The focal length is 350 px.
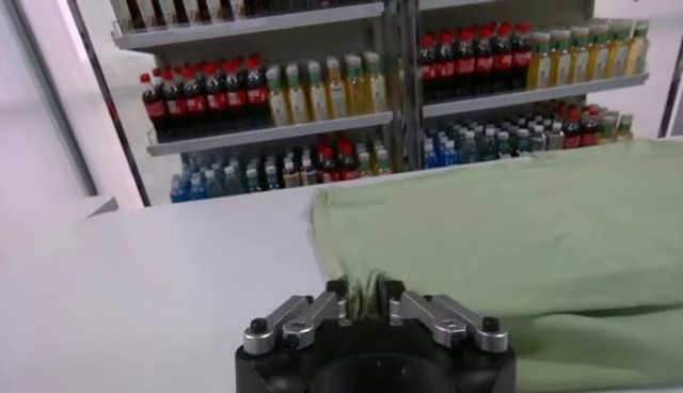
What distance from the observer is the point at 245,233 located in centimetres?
42.5

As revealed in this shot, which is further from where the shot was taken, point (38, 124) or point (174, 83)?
point (38, 124)

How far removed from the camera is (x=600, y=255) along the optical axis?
31.4 cm

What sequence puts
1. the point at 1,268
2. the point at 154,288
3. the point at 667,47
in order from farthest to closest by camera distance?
the point at 667,47, the point at 1,268, the point at 154,288

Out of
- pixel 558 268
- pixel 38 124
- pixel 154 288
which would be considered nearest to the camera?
pixel 558 268

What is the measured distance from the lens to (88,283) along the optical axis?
1.208 ft

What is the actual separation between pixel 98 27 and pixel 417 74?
1.304 meters

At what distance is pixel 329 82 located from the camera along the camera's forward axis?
124.6 centimetres

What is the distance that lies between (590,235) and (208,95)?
3.909 ft

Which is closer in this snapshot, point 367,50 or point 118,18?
point 118,18

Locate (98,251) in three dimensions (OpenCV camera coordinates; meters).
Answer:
(-0.296, 0.060, 0.425)

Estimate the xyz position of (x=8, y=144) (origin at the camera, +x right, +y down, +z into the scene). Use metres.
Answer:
(-1.750, -0.301, 1.830)

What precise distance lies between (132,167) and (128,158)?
32 millimetres

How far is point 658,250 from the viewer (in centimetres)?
31.3

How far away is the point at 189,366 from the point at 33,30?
2.218 m

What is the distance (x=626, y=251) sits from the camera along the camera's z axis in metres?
0.315

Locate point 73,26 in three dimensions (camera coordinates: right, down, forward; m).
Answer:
(-1.320, -0.863, 1.713)

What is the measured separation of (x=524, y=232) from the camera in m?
0.354

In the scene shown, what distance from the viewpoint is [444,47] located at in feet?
4.062

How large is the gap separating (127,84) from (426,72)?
1240 millimetres

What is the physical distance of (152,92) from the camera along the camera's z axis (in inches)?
47.41

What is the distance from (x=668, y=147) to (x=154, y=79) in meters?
1.377

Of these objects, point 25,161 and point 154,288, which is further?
point 25,161
